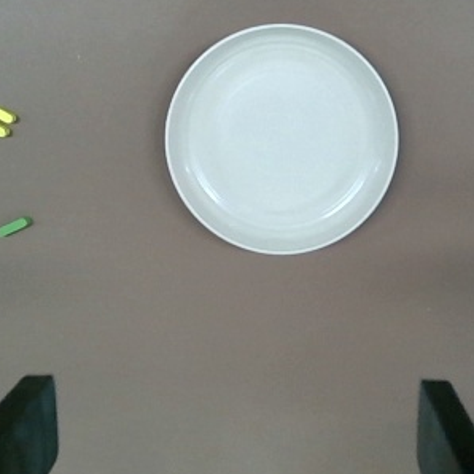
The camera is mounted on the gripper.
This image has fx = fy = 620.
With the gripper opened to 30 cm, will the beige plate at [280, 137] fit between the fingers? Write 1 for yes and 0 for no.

1

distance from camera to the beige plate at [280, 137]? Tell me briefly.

The distance from the camera to the beige plate at [280, 137] is 0.544 m.

